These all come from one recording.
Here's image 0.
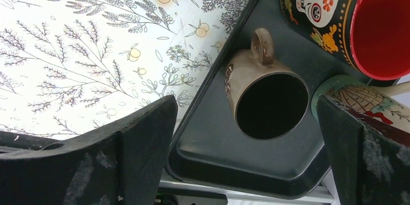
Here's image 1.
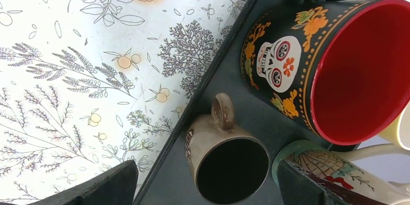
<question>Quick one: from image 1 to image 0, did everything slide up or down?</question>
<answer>up</answer>
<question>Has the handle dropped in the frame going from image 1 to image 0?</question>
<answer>no</answer>
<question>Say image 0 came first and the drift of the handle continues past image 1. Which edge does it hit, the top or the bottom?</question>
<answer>the bottom</answer>
